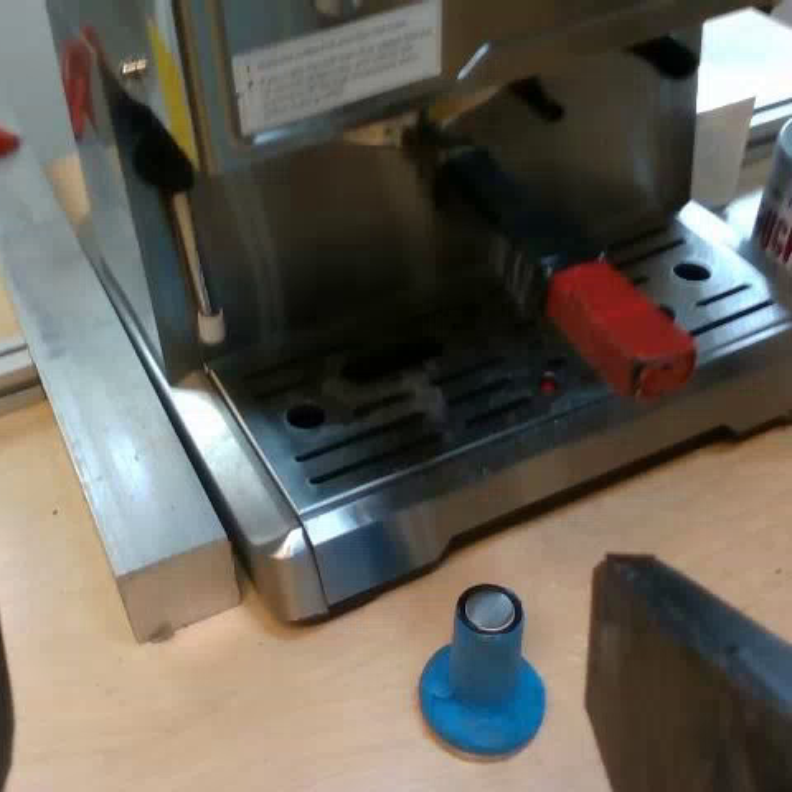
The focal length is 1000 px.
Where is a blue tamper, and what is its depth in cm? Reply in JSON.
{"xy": [482, 697], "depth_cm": 39.2}
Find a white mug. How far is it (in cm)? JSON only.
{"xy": [768, 226], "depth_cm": 56.6}
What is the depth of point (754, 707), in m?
0.083
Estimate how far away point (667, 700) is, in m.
0.099
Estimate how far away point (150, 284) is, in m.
0.469
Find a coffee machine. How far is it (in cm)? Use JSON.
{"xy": [350, 193], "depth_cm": 47.7}
